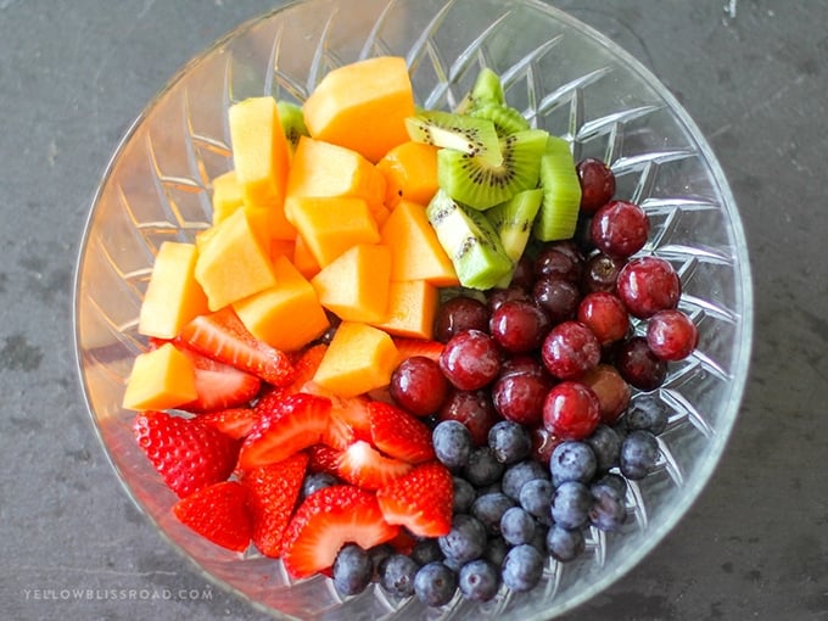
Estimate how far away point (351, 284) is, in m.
0.259
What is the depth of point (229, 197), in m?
0.273
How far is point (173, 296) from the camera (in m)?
0.267
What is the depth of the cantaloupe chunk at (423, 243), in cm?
26.4
